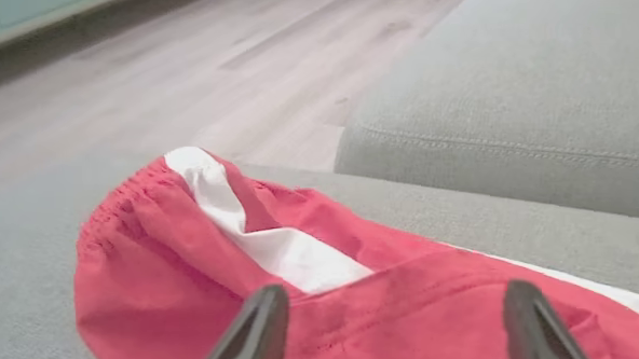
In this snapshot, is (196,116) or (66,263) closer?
(66,263)

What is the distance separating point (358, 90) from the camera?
1.597m

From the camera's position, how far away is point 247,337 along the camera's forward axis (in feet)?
0.303

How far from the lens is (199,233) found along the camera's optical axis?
0.228 metres

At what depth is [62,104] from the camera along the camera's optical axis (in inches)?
74.81

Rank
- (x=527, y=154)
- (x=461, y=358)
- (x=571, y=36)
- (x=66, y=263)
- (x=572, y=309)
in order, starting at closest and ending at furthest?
(x=461, y=358) → (x=572, y=309) → (x=66, y=263) → (x=527, y=154) → (x=571, y=36)

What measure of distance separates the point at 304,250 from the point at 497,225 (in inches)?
6.37

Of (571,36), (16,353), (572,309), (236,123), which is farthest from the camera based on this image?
(236,123)

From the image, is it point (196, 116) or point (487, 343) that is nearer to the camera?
point (487, 343)

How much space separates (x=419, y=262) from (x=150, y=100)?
1.712m

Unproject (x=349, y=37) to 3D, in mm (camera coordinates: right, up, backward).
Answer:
(117, 521, -2062)

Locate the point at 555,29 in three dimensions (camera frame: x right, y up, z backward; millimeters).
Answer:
(291, 185, -654)

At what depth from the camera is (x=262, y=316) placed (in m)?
0.097

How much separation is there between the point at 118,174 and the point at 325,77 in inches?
50.42

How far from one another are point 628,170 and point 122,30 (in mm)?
2545

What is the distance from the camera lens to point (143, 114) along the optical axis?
1700 millimetres

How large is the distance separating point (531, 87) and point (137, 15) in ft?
8.697

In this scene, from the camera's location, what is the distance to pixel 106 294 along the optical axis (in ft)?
0.727

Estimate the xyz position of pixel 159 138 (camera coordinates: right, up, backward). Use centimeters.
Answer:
(-42.4, 10.4, -152.2)

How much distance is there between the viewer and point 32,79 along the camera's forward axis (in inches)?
86.27

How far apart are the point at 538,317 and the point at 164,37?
8.236ft

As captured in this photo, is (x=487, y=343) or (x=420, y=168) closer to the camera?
(x=487, y=343)

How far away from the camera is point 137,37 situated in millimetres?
2489
